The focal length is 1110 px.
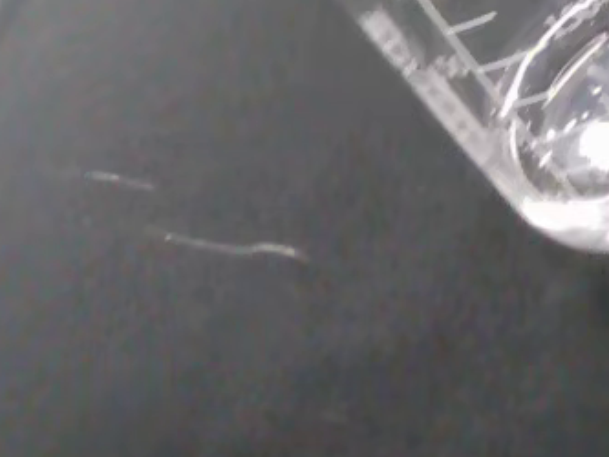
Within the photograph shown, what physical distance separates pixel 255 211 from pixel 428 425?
0.320 ft

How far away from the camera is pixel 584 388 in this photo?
0.192 meters

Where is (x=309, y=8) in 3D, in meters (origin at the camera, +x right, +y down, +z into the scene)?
(0.002, -0.066, 0.335)

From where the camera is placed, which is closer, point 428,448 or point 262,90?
point 428,448

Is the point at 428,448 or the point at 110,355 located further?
the point at 110,355

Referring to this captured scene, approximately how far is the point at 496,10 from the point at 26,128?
0.919 feet

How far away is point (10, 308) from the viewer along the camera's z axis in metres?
0.343

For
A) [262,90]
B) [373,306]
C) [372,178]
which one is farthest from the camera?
[262,90]

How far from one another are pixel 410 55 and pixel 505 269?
59mm

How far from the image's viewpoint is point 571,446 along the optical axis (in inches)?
7.34

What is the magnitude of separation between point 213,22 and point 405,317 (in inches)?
6.78

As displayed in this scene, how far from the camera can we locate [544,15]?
0.166 metres

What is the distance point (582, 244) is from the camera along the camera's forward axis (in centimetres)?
20.5

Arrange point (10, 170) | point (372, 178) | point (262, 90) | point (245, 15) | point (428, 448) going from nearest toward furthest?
point (428, 448) < point (372, 178) < point (262, 90) < point (245, 15) < point (10, 170)

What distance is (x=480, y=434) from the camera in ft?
0.659

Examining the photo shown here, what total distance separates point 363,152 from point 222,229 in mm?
45

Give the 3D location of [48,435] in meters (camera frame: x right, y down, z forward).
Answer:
(-0.063, 0.052, 0.290)

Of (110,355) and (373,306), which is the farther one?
(110,355)

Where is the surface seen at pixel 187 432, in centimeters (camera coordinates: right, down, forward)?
(-2.6, 4.6, 25.5)

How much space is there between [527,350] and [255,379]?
0.070 m

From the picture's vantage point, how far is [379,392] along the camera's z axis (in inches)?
8.79

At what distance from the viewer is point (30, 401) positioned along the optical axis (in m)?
0.305

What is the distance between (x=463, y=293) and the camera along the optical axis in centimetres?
22.4
